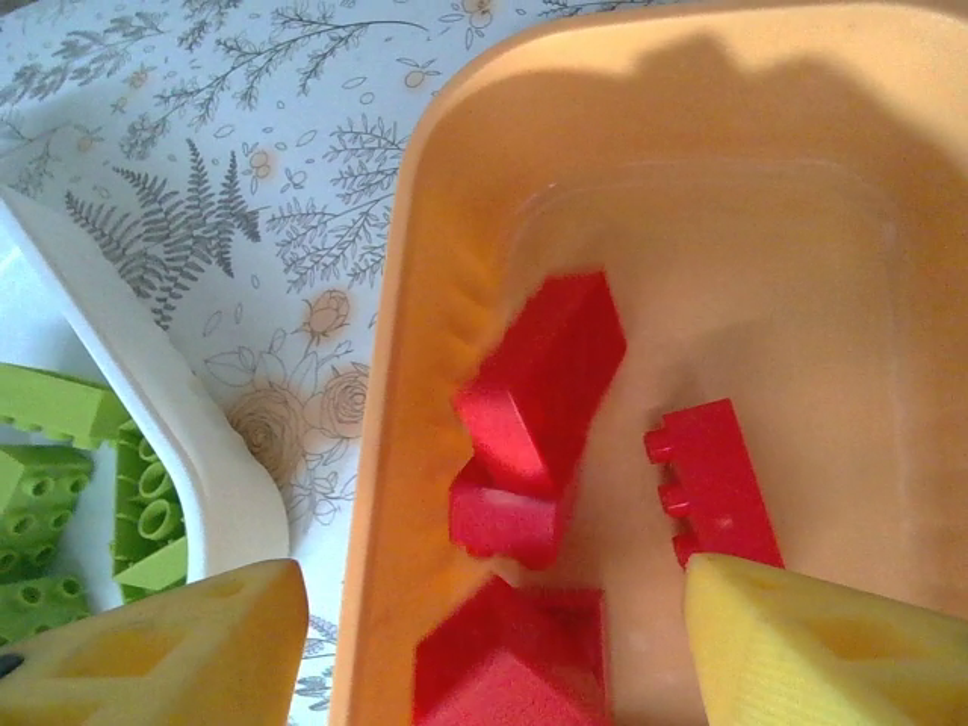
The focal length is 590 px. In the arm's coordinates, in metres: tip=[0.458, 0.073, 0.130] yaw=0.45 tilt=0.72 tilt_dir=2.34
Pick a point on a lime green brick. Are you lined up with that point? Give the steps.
Lime green brick: at (71, 409)
Going straight down, the gripper lands at: (580, 543)
Error right in the picture ≈ -0.185 m
Error up in the picture ≈ 0.051 m
Picture right, in the arm's axes = (cos(yaw), sin(yaw)) = (cos(0.45), sin(0.45)) = (0.900, 0.435)
Picture up, in the arm's axes = (-sin(yaw), cos(yaw)) = (-0.435, 0.900)
Move = error right * picture right + error up * picture up = -0.185 * (0.900, 0.435) + 0.051 * (-0.435, 0.900) = (-0.189, -0.035) m
Target = tip + move = (0.458, 0.073) + (-0.189, -0.035) = (0.269, 0.038) m
Length of the move = sqrt((-0.189)^2 + (-0.035)^2) = 0.192 m
Lined up (within 0.02 m)? 0.192 >= 0.02, so no
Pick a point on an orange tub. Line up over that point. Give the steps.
Orange tub: at (758, 165)
Going straight down, the gripper lands at: (580, 543)
Error right in the picture ≈ 0.069 m
Error up in the picture ≈ 0.123 m
Picture right, in the arm's axes = (cos(yaw), sin(yaw)) = (cos(0.45), sin(0.45)) = (0.900, 0.435)
Picture up, in the arm's axes = (-sin(yaw), cos(yaw)) = (-0.435, 0.900)
Move = error right * picture right + error up * picture up = 0.069 * (0.900, 0.435) + 0.123 * (-0.435, 0.900) = (0.009, 0.141) m
Target = tip + move = (0.458, 0.073) + (0.009, 0.141) = (0.467, 0.214) m
Length of the move = sqrt(0.009^2 + 0.141^2) = 0.141 m
Lined up before moving (within 0.02 m)? 0.141 >= 0.02, so no
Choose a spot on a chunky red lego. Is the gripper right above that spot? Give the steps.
Chunky red lego: at (711, 492)
Going straight down, the gripper lands at: (580, 543)
Error right in the picture ≈ 0.040 m
Error up in the picture ≈ 0.015 m
Picture right, in the arm's axes = (cos(yaw), sin(yaw)) = (cos(0.45), sin(0.45)) = (0.900, 0.435)
Picture up, in the arm's axes = (-sin(yaw), cos(yaw)) = (-0.435, 0.900)
Move = error right * picture right + error up * picture up = 0.040 * (0.900, 0.435) + 0.015 * (-0.435, 0.900) = (0.029, 0.031) m
Target = tip + move = (0.458, 0.073) + (0.029, 0.031) = (0.487, 0.104) m
Length of the move = sqrt(0.029^2 + 0.031^2) = 0.042 m
Lined up (within 0.02 m)? 0.042 >= 0.02, so no
